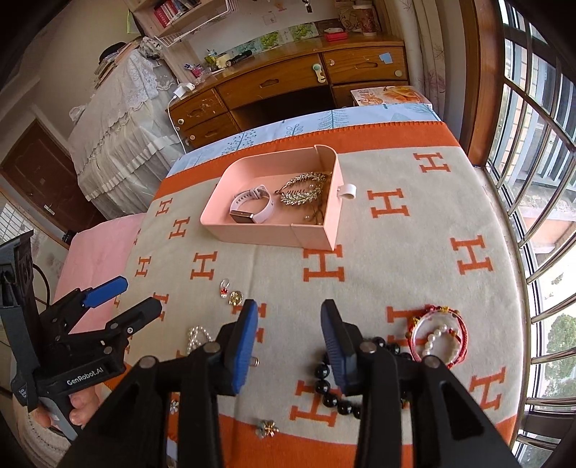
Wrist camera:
in the picture how much farther away point (147, 162) is than the white smartwatch at (252, 206)
Give it in centimeters. Write numbers in words.

seventy-nine centimetres

Need the farther of the pink tray at (252, 236) and point (99, 246) from the camera.

point (99, 246)

Need depth of point (423, 251) from the camera. Give it in centimeters. Write numbers in words.

twenty centimetres

Can you measure point (369, 106) to the gold brooch at (235, 298), in centimeters? Write numbers in words.

forty-four centimetres

Not the pixel distance, the real one: how far is the pink tray at (252, 236) from the white smartwatch at (252, 206), in centimeters? Write numbers in words.

seven centimetres

Is point (369, 106) nearer to the camera than the gold brooch at (235, 298), or the other way round?

the gold brooch at (235, 298)

Say the depth of point (139, 342). Give it in centimeters. Write numbers in words.

twenty-eight centimetres

How much distance separates the camera from point (401, 253), in centimeters? Write numbers in words.

twenty-one centimetres

